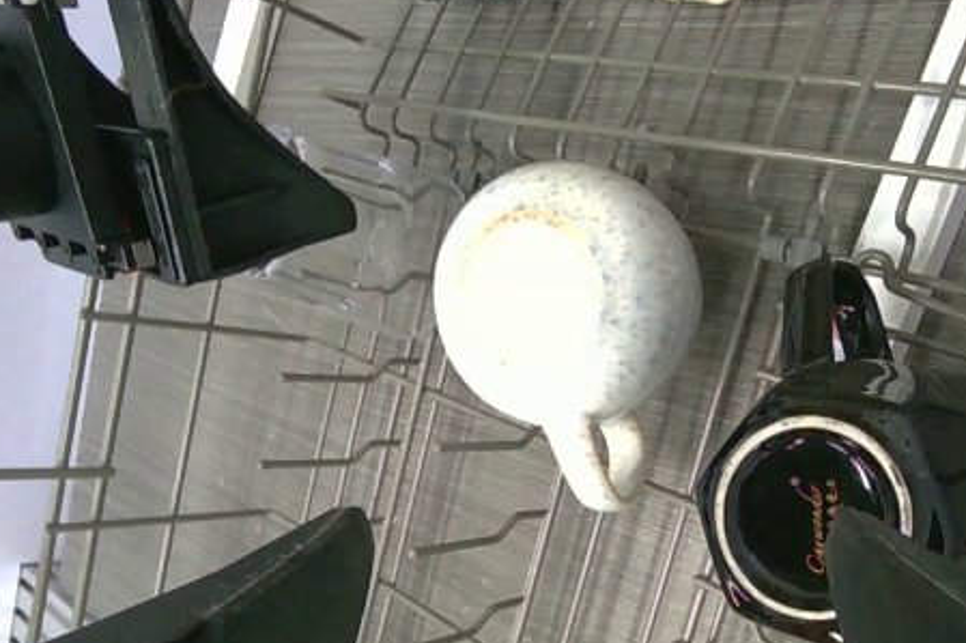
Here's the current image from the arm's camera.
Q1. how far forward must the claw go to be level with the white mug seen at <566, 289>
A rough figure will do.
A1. 13 centimetres from the fingertips.

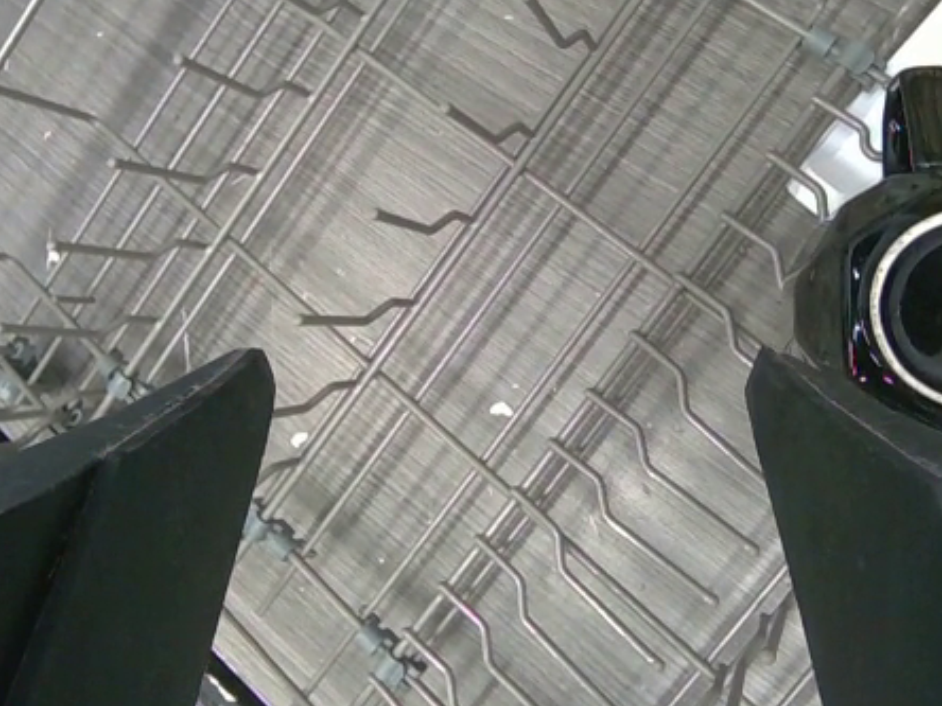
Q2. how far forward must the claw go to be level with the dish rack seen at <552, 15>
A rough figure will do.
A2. 26 centimetres from the fingertips.

